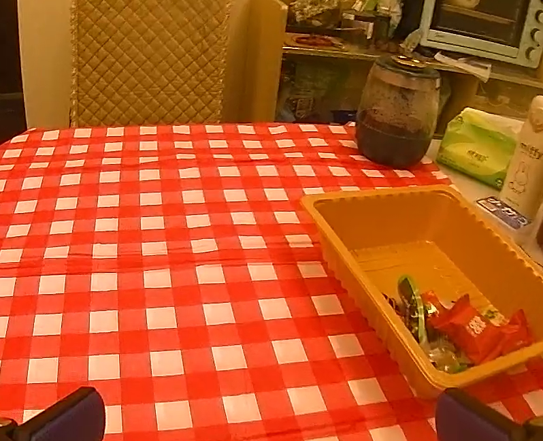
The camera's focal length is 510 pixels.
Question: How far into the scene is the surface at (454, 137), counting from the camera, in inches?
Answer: 32.1 inches

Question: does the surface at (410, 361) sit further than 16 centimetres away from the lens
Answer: Yes

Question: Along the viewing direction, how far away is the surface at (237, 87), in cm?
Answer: 158.6 centimetres

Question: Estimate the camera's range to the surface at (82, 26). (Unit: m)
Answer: 1.206 metres

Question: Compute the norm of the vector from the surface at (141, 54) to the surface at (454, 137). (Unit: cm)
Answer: 86.6 centimetres

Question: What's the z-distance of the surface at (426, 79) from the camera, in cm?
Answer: 72.3 centimetres

